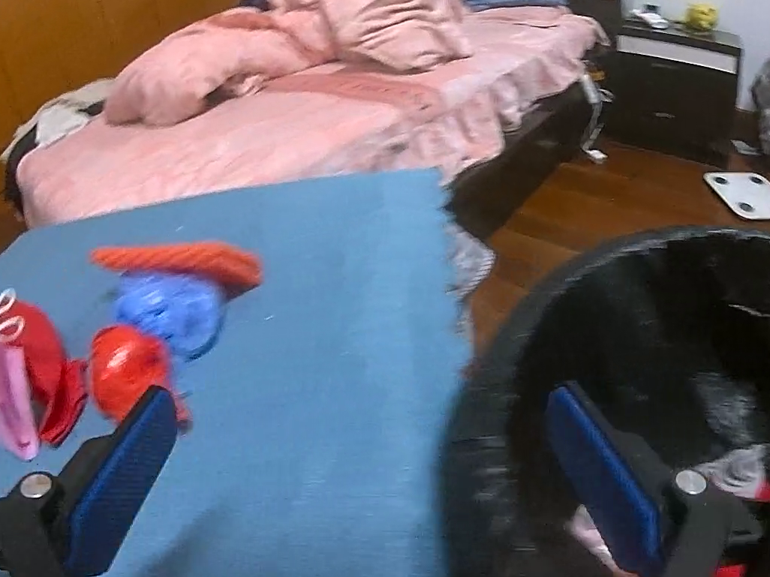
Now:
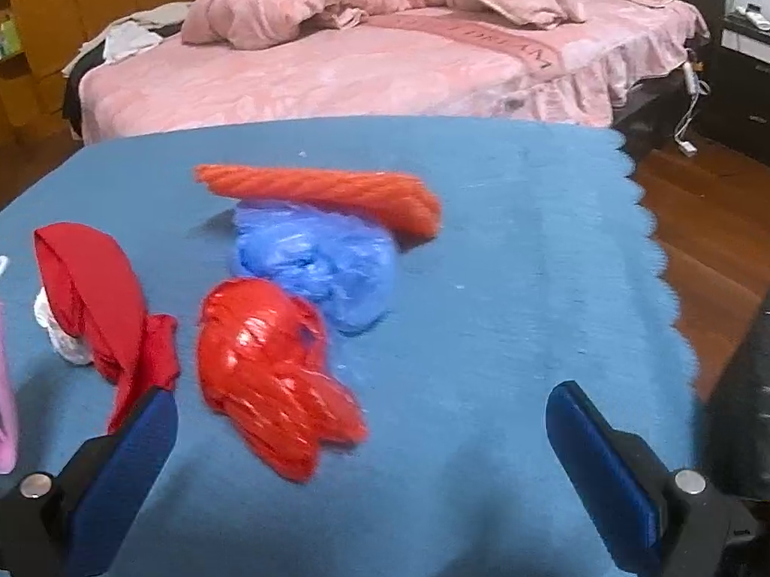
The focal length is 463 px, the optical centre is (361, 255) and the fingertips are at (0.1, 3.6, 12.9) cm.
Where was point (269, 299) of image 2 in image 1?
[127, 338]
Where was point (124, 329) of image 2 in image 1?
[50, 371]
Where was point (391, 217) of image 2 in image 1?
[215, 274]
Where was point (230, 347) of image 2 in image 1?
[103, 374]
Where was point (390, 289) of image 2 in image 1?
[214, 324]
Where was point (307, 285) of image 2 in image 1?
[159, 326]
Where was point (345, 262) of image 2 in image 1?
[179, 308]
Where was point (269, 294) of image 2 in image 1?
[127, 335]
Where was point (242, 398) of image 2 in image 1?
[111, 401]
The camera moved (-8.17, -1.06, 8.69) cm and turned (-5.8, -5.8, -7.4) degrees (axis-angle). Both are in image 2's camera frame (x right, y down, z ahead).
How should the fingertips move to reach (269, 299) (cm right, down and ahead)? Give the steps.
In image 1: (127, 338)
Lens distortion: too large to triangulate
Depth: about 18.0 cm
Right of the camera = (x - centre x) * depth / focal length = (269 - 361) * 18.0 / 463 = -3.6 cm
Down from the camera = (y - centre y) * depth / focal length = (299 - 255) * 18.0 / 463 = 1.7 cm
Offset = (right, down, depth) - fingertips = (-3.6, 1.7, 18.0) - (0.1, 3.6, 12.9) = (-3.7, -1.9, 5.1) cm
Would the fingertips close on that exact spot? no
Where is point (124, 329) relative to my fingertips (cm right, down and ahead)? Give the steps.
In image 1: (50, 371)
Lens distortion: too large to triangulate
Depth: about 19.2 cm
Right of the camera: about -10.9 cm
Down from the camera: about 3.4 cm
Offset = (right, down, depth) - fingertips = (-10.9, 3.4, 19.2) - (0.1, 3.6, 12.9) = (-11.0, -0.2, 6.3) cm
Would the fingertips close on that exact spot? no
